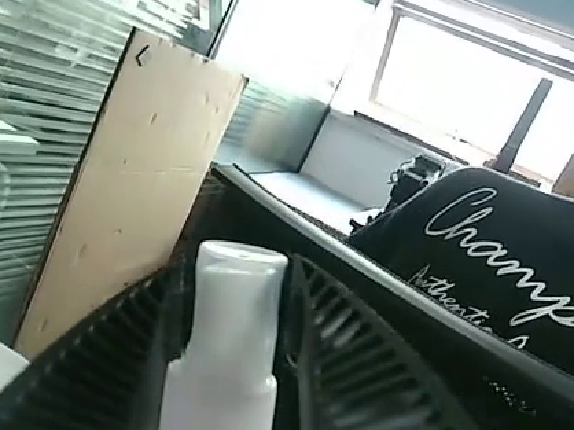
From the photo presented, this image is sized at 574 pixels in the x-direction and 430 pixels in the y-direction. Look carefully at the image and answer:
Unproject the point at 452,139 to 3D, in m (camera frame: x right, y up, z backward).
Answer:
(0.553, 0.254, -2.092)

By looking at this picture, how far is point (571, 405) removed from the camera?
0.415m

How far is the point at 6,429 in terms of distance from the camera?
0.083 m

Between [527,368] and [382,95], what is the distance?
1.833 metres

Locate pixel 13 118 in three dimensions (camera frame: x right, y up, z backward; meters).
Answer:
(-0.428, 0.150, -0.943)

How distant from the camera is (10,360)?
17.43 inches

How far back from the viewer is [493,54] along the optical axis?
2.023m

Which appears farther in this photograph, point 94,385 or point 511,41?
point 511,41

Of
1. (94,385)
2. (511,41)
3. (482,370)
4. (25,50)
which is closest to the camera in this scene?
(94,385)

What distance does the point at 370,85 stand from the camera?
7.161 feet

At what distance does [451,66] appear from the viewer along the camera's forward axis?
2.075 metres

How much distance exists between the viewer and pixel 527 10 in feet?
6.105

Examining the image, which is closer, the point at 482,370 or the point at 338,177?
the point at 482,370

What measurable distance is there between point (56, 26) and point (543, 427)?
0.824 m

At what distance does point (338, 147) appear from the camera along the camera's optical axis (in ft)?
7.255

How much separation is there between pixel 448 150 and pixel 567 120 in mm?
367

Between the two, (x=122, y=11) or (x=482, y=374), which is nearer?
(x=482, y=374)

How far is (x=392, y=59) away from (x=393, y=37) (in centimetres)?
7.6

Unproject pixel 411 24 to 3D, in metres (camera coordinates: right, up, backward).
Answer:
(0.426, 0.655, -2.113)

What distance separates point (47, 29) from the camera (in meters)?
0.899

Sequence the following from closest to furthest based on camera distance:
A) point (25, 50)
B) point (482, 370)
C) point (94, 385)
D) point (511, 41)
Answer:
point (94, 385) → point (482, 370) → point (25, 50) → point (511, 41)

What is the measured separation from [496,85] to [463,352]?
69.23 inches
